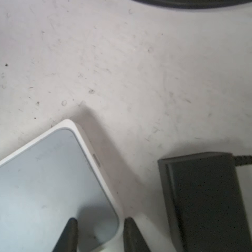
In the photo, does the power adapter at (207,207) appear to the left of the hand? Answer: No
